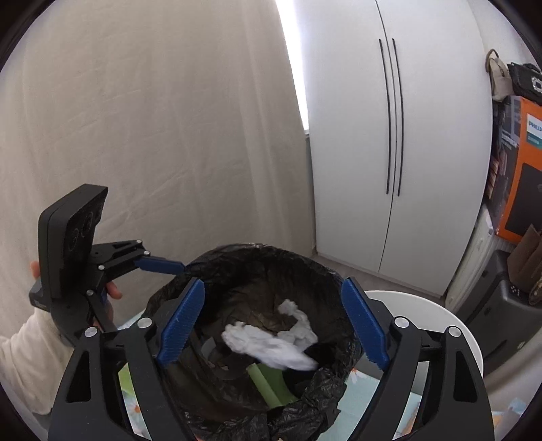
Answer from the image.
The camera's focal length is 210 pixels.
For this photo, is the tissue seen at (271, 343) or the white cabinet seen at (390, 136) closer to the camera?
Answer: The tissue.
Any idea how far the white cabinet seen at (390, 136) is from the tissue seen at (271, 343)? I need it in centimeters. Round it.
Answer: 98 centimeters.
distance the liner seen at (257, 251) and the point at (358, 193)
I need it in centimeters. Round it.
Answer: 98 centimeters.
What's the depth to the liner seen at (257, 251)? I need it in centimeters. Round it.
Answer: 28 centimeters.
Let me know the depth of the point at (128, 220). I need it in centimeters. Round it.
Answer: 54 centimeters.
